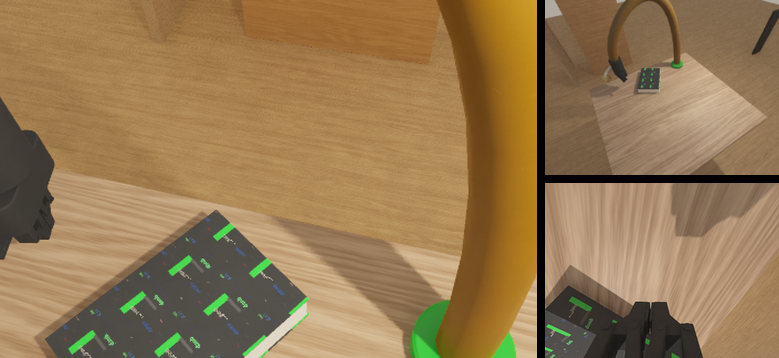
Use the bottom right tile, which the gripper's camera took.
### Judging from the image, how far is the spot at (574, 189) from the book at (578, 325)? No need to be exact. Tell me briefly.
13 cm

### Judging from the image, how far is the spot at (657, 223) from the spot at (729, 252)? No need to be exact. Tell me briefly.
7 cm

### Judging from the image, how far is the spot at (763, 212) from the spot at (724, 355)? No need to be exact. Tell me briefly.
201 cm

### Judging from the image, how far is the spot at (750, 231) from the spot at (695, 288)? No need to be exact. Tell me briefly.
7 cm

### Is the spot at (574, 189) nearer the camera than the spot at (695, 288) is? True or false?
true

### am i right that the spot at (724, 355) is further from camera than the book at (578, 325)
True or false?
true

### Where along the depth axis is the spot at (750, 231), counting from the camera? No need to be exact. Tell me briefly.
About 11 cm from the camera.

